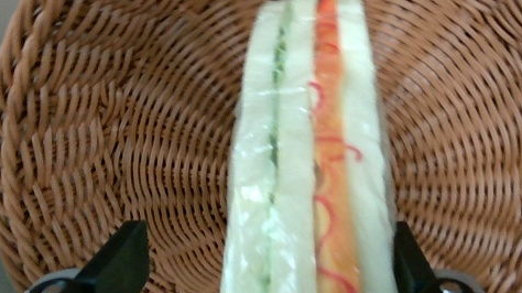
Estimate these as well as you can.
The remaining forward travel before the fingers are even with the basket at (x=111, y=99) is 0.061m.
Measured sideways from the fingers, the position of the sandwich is 0.015m right.
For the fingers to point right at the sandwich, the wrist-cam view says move up.
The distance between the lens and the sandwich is 0.130m.
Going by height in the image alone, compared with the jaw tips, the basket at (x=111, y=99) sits higher.
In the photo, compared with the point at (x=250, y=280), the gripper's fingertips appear higher.
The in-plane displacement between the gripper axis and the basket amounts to 0.084m left and 0.040m up.
